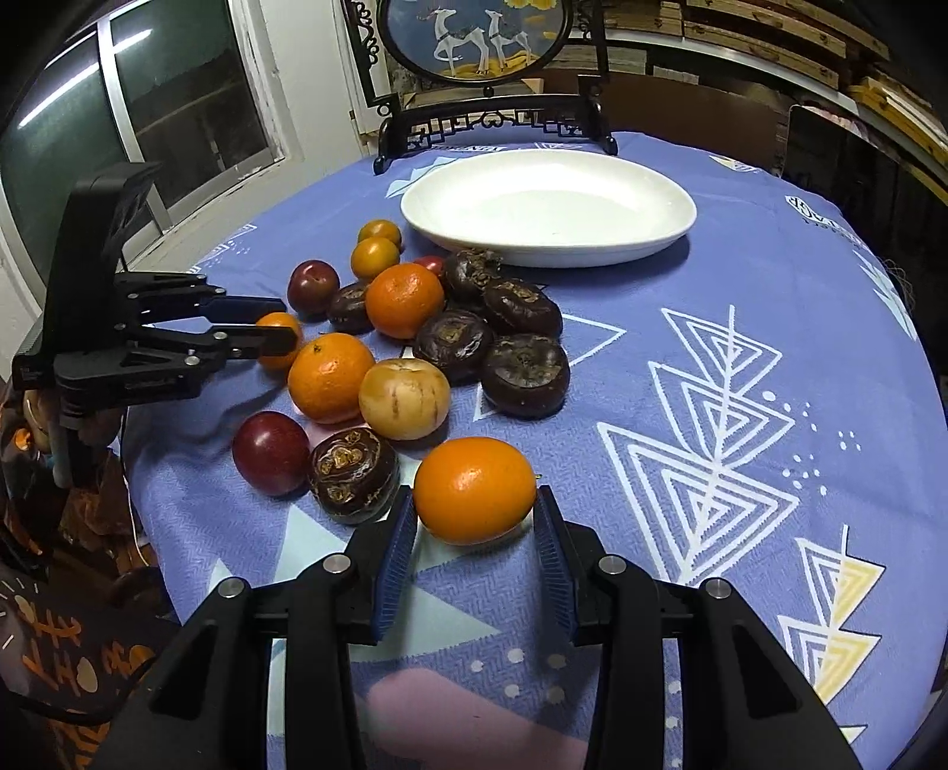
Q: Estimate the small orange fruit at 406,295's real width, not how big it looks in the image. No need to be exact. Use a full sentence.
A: To fit around the small orange fruit at 406,295, the fingers should spread 4 cm.
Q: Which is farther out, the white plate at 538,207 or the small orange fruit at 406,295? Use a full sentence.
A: Between the white plate at 538,207 and the small orange fruit at 406,295, the one lying at greater depth is the white plate.
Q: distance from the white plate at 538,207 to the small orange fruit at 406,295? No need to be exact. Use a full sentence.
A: The straight-line distance between the white plate at 538,207 and the small orange fruit at 406,295 is 19 cm.
